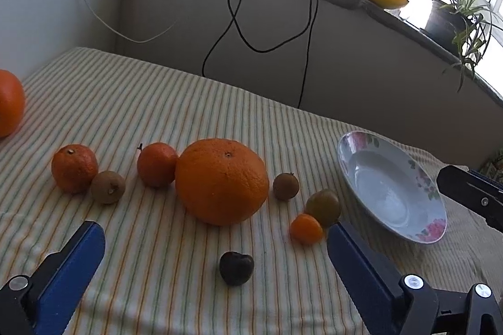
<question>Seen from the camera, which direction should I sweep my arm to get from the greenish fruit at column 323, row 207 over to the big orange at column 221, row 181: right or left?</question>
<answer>Left</answer>
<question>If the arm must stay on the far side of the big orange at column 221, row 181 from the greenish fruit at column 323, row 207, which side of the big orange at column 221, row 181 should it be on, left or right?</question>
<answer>Left</answer>
